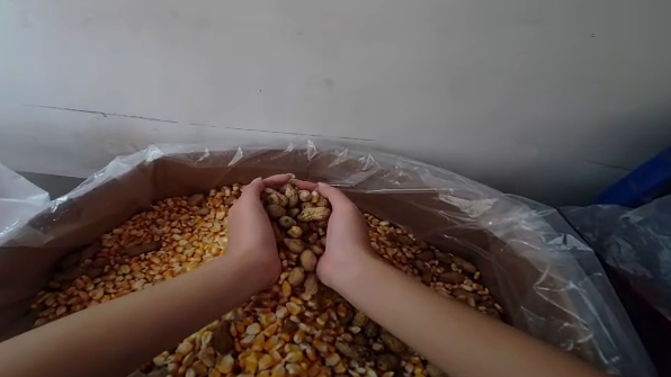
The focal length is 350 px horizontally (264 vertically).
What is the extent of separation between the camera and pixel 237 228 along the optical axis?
30.3 centimetres

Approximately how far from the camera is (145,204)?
1.345ft

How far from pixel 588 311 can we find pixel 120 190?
42.0 cm

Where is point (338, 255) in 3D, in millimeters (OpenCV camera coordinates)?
(-1, 66, 309)

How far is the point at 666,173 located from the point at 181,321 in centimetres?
50.4

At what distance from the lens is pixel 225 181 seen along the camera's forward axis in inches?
17.47

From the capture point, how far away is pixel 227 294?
274 mm

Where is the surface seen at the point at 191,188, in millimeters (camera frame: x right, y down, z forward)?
(-182, 2, 436)

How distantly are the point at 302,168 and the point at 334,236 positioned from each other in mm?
162

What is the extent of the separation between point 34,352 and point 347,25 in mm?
380

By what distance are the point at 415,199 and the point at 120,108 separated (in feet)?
1.30

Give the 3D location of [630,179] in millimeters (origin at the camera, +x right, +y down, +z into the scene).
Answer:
(332, -22, 475)

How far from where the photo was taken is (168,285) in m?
0.25

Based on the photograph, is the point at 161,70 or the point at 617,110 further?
the point at 617,110

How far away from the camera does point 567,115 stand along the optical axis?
17.83 inches

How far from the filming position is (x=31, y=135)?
44.3cm

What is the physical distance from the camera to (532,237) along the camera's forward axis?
38.7 centimetres

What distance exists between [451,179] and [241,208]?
23.7 centimetres

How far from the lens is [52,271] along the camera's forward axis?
1.119ft
